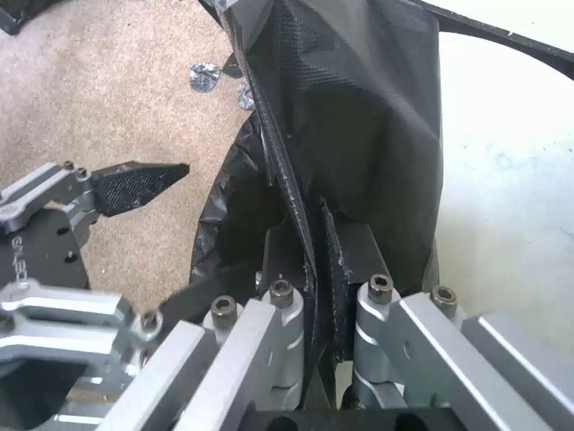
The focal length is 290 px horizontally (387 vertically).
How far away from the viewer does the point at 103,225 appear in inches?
19.74
